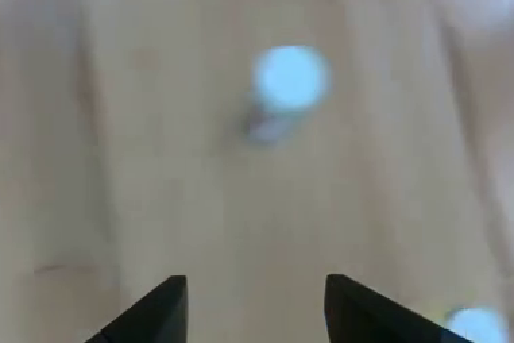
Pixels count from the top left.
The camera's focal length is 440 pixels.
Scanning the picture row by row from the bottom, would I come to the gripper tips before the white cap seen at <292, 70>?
yes

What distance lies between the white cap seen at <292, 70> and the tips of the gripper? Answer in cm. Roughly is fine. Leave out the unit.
10

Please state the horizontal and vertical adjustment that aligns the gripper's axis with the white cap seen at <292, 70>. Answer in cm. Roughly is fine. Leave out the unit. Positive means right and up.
2, 5

